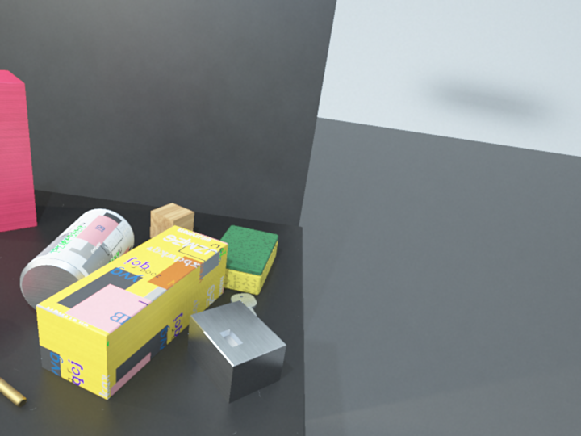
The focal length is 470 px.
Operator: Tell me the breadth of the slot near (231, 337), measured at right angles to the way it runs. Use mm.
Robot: 11
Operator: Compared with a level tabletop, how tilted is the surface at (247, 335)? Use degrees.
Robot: 0
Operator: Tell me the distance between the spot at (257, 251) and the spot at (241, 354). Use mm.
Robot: 191
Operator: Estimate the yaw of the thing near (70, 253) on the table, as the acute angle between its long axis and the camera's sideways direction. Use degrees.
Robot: 88
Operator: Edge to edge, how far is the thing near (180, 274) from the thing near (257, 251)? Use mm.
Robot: 4
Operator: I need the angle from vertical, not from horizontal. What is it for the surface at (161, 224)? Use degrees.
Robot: 0
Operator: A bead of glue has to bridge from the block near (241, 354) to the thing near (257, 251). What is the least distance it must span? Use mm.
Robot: 71
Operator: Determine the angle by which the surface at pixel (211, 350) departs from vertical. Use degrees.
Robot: 0
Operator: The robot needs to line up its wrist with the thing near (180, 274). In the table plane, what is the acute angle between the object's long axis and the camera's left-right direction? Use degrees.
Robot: 67
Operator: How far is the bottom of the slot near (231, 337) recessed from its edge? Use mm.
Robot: 6
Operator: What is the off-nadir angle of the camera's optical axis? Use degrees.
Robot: 66
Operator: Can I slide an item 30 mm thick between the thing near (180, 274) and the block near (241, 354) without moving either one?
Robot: no
